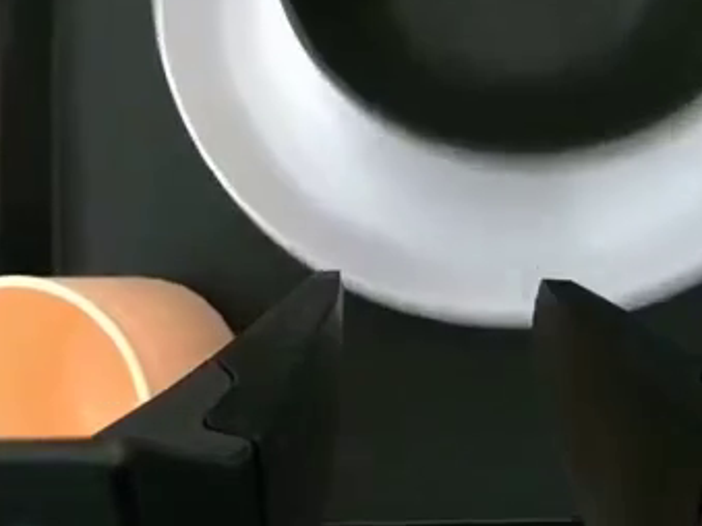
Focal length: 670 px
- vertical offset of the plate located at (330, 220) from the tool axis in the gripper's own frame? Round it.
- Down: 5 cm.
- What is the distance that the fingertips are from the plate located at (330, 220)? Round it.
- Approximately 17 cm.
